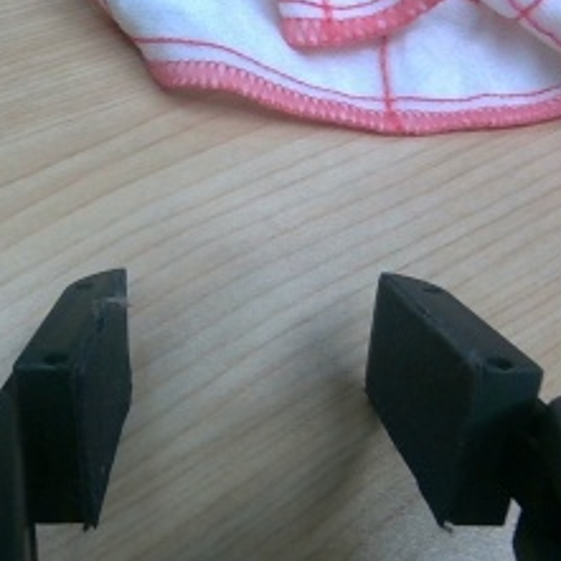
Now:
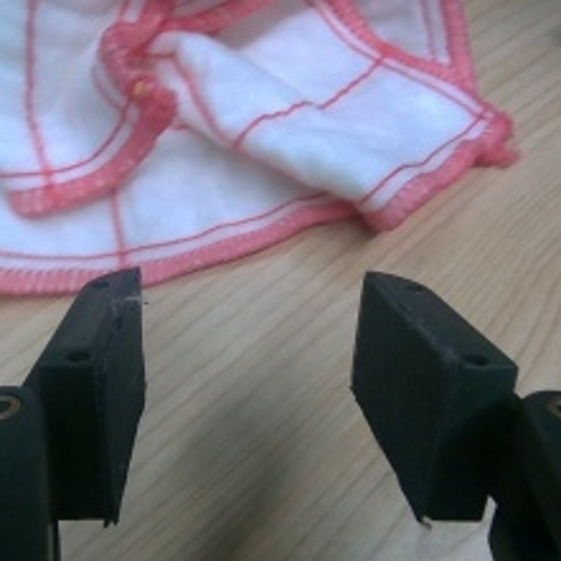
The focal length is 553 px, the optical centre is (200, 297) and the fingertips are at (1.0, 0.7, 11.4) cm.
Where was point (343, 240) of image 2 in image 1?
out of view
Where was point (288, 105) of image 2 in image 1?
out of view
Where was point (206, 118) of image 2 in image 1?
out of view
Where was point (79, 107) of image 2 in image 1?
out of view
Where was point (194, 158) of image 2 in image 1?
[463, 27]
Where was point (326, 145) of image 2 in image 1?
out of view
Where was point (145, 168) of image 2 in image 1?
[419, 25]
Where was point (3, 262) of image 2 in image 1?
[279, 80]
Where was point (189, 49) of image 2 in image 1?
out of view
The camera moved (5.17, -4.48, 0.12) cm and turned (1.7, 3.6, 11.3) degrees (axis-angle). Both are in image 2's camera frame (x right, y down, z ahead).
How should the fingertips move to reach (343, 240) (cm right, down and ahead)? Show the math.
In image 1: out of view, so can't triangulate
Depth ≈ 15.7 cm
Right of the camera = (x - centre x) × depth / focal length = (343 - 200) × 15.7 / 553 = 4.1 cm
Down from the camera = (y - centre y) × depth / focal length = (240 - 297) × 15.7 / 553 = -1.6 cm
From the fingertips = (right, down, depth) - fingertips = (4.1, -1.6, 15.7) - (1.0, 0.7, 11.4) = (3.1, -2.3, 4.3) cm
Between the fingers? no
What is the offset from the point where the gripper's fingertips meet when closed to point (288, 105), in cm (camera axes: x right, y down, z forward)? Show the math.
In image 1: out of view, so can't triangulate
Depth ≈ 15.3 cm
Right of the camera = (x - centre x) × depth / focal length = (288 - 200) × 15.3 / 553 = 2.4 cm
Down from the camera = (y - centre y) × depth / focal length = (105 - 297) × 15.3 / 553 = -5.3 cm
From the fingertips = (right, down, depth) - fingertips = (2.4, -5.3, 15.3) - (1.0, 0.7, 11.4) = (1.4, -6.0, 3.9) cm
Between the fingers? no
